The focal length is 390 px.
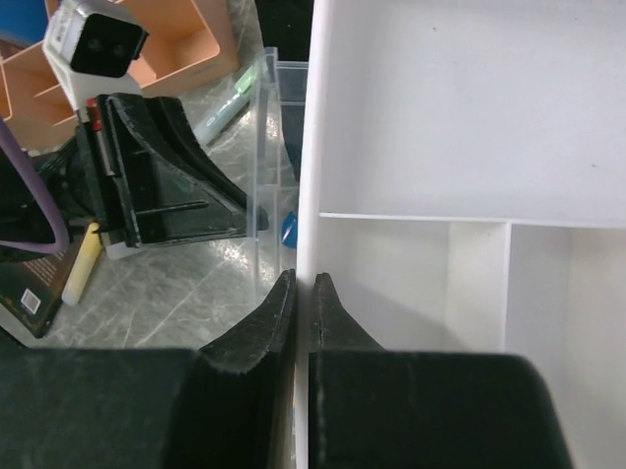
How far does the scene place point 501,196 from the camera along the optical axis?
165 millimetres

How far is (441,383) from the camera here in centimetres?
3.2

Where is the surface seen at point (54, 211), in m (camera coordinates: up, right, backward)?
(0.017, -0.187, -0.282)

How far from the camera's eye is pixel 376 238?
6.60 inches

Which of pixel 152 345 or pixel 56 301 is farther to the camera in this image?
pixel 56 301

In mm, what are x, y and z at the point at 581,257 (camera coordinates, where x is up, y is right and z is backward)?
(-11, 125, -176)

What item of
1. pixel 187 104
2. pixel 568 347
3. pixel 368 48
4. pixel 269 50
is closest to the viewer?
pixel 368 48

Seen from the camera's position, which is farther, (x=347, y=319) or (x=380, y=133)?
(x=380, y=133)

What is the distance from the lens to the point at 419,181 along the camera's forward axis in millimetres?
162

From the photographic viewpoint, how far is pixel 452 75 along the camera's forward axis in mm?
162

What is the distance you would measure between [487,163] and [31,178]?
0.914 ft

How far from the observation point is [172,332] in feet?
1.56

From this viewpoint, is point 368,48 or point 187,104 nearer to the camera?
point 368,48

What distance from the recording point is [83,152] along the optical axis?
250mm

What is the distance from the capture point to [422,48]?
16.2cm

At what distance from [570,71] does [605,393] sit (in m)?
0.15

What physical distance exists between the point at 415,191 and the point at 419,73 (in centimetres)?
5.0

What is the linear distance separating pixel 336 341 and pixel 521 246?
0.407ft

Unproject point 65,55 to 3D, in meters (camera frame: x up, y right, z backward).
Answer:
(0.111, -0.153, -0.240)

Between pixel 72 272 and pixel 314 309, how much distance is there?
0.51 m

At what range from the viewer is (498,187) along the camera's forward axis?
0.17 m

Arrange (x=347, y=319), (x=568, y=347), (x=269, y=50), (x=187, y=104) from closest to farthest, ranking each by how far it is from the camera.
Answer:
(x=347, y=319), (x=568, y=347), (x=269, y=50), (x=187, y=104)

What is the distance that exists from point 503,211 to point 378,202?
55 mm
